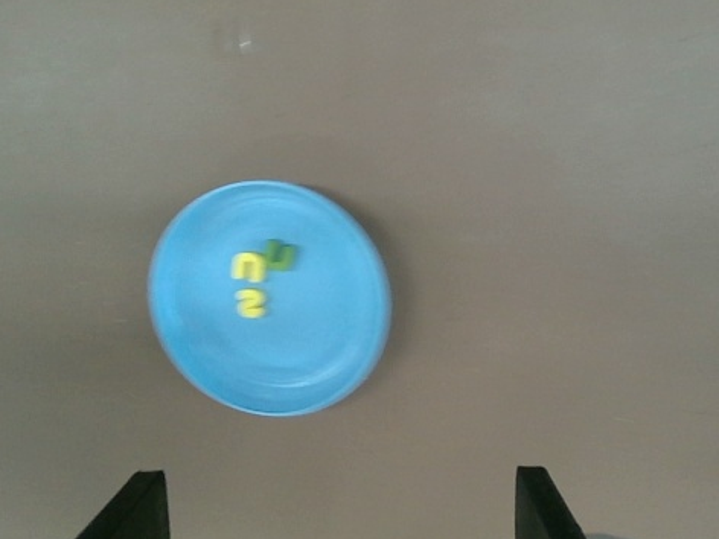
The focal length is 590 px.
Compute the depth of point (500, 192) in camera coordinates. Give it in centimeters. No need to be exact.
about 46 cm
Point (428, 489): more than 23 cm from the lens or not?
yes
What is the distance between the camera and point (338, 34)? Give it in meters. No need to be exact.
about 0.45 m
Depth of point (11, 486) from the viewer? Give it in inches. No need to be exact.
about 24 in
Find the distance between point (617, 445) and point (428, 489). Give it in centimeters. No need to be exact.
about 17 cm
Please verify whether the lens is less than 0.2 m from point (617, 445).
no
